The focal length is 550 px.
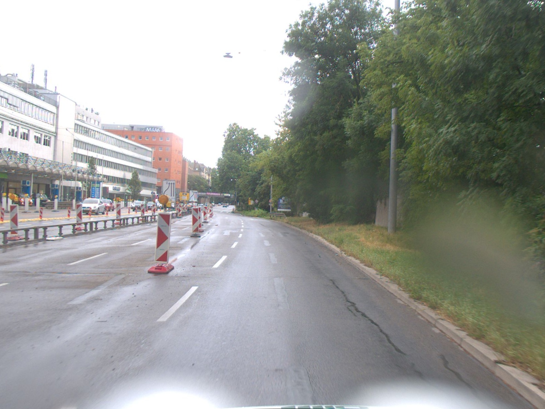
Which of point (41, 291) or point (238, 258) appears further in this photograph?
point (238, 258)

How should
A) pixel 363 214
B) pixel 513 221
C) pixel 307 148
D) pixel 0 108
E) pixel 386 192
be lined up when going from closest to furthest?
pixel 513 221
pixel 386 192
pixel 363 214
pixel 307 148
pixel 0 108

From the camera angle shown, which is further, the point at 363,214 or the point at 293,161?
the point at 293,161

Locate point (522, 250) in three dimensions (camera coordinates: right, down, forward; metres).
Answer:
(4.65, 0.81, 10.05)

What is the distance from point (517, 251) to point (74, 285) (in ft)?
27.6

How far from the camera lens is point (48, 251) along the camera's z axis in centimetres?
1726

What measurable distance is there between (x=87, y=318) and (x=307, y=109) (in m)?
29.6

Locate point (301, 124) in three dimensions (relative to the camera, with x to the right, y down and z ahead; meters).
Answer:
(1.87, -4.84, 35.07)

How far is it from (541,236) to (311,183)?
28.4m

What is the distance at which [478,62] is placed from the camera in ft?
35.5

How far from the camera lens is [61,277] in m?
11.4

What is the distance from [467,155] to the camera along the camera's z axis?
10792 mm

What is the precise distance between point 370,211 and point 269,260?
16358 mm

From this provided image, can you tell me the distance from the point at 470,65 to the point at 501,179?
2320mm

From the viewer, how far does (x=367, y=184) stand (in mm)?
28531

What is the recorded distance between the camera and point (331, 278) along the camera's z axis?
11873 millimetres

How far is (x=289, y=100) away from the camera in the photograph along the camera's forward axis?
36.1 metres

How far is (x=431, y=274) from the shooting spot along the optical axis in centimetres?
1052

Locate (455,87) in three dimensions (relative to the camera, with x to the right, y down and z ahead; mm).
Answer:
(3924, -2399, 11621)

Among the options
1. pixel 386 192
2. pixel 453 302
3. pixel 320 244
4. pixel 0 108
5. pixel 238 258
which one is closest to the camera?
pixel 453 302

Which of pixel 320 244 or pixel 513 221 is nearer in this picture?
pixel 513 221

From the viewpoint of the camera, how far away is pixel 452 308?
24.0ft

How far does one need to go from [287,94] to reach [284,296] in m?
25.1
